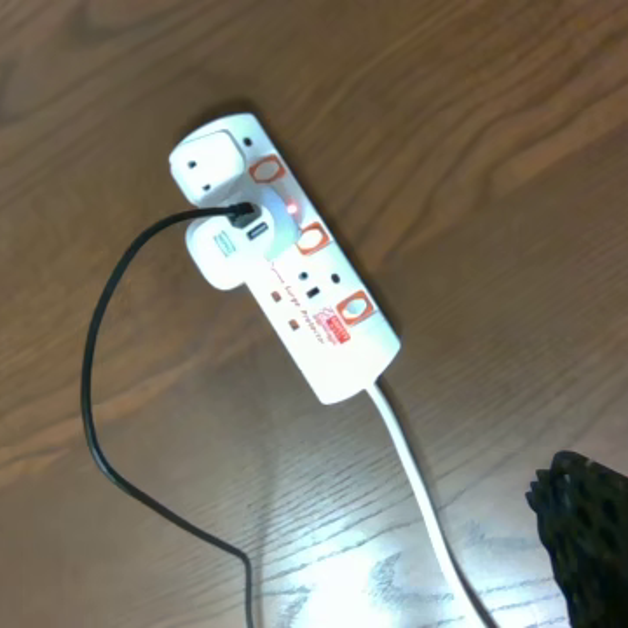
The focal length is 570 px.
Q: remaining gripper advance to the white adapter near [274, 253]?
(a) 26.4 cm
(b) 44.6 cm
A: (a)
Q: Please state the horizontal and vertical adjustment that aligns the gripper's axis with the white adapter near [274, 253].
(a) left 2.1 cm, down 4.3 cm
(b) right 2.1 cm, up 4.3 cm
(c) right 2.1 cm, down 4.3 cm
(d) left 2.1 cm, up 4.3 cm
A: (c)
